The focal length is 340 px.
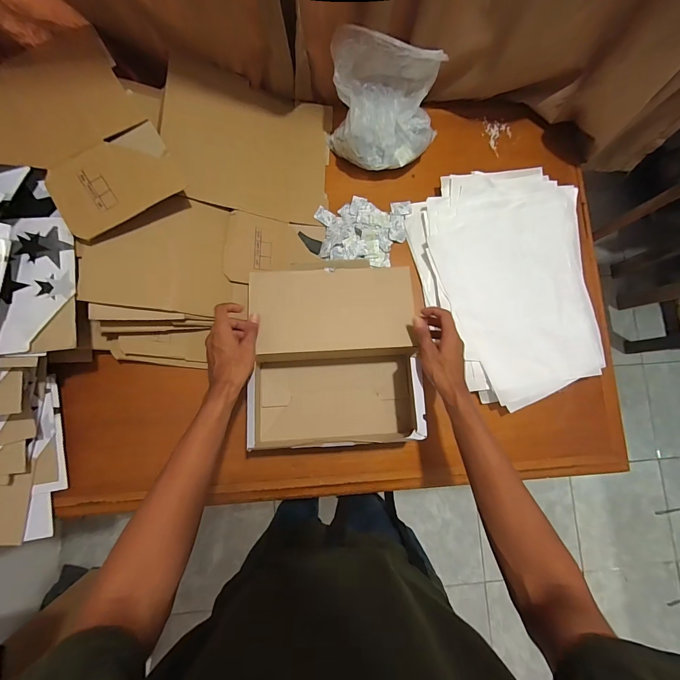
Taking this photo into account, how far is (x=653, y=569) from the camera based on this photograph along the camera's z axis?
1.396 meters

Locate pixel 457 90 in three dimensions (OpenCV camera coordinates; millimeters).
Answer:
(239, -507, 686)

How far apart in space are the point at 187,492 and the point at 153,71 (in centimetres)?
83.7

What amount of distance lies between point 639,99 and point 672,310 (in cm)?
117.7

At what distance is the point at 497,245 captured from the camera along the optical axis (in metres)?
0.677

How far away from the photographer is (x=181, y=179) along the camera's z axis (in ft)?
1.885

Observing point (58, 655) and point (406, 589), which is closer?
point (58, 655)

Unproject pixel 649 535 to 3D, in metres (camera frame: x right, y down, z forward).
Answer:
(1.303, 0.825, 1.426)

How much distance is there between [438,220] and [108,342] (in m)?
0.656

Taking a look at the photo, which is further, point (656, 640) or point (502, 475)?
point (656, 640)

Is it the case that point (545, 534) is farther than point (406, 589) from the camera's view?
Yes

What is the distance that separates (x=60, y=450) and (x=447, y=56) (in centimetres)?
97.6

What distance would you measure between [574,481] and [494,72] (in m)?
1.501

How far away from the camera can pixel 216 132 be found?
2.100 ft

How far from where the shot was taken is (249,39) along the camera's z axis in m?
0.558

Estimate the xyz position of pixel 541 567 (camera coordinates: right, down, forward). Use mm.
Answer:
(212, 239, 355)

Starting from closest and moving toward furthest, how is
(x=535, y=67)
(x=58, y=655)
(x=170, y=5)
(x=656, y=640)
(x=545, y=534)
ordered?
(x=58, y=655) < (x=545, y=534) < (x=170, y=5) < (x=535, y=67) < (x=656, y=640)

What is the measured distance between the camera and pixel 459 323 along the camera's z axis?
645mm

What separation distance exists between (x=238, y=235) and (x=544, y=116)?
68.6 centimetres

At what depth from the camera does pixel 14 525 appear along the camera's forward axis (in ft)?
1.929

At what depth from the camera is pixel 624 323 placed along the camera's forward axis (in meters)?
1.526

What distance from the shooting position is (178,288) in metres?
0.600

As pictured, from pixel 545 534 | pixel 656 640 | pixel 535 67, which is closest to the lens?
pixel 545 534
